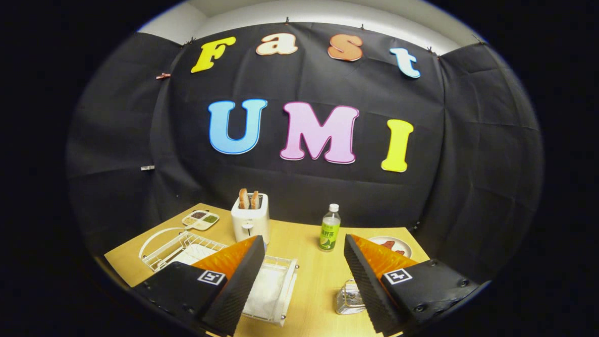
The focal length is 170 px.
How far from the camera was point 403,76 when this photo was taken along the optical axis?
620 mm

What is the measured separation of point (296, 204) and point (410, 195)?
616mm

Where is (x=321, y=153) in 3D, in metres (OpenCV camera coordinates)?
(0.095, -0.076, 0.706)

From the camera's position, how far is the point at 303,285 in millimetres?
343

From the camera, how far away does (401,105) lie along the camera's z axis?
655mm

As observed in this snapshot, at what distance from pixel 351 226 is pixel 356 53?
104.9cm

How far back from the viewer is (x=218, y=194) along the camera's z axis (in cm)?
78.5

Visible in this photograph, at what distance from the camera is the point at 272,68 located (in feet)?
2.098

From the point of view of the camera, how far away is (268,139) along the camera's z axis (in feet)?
2.301

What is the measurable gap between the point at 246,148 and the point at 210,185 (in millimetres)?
311

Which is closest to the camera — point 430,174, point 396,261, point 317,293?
point 396,261

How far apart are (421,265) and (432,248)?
102.8 centimetres

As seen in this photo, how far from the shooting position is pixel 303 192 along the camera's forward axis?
74.6 cm

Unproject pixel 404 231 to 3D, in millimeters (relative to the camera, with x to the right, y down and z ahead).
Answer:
(486, 338, 606)

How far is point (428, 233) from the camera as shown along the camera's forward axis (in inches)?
27.56

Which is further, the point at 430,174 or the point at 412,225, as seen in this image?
the point at 412,225

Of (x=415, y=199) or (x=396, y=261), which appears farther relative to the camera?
(x=415, y=199)
